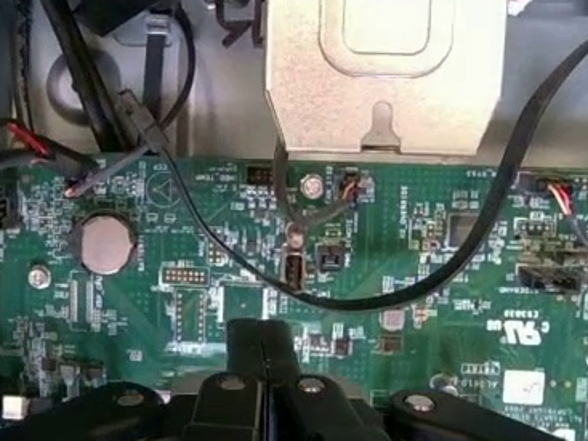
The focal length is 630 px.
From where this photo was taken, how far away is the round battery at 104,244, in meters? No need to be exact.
roughly 0.21 meters
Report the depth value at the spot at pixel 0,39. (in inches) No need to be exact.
roughly 8 inches
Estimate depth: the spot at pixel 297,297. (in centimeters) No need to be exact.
roughly 20 centimeters
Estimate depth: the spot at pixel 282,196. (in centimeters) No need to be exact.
roughly 21 centimeters
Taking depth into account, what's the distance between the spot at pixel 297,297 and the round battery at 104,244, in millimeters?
roughly 68 millimeters
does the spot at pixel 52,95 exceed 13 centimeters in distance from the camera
yes
